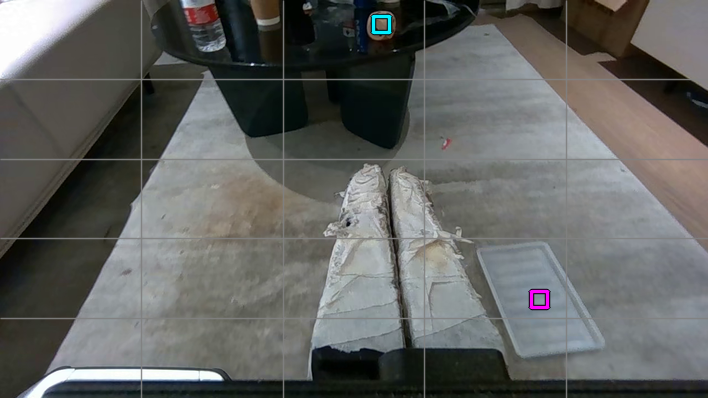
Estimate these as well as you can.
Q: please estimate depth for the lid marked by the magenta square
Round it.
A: About 80 cm.
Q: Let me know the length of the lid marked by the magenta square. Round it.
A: About 27 cm.
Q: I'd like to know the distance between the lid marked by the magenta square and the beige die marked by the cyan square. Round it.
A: About 71 cm.
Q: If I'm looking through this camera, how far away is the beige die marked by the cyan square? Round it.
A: About 77 cm.
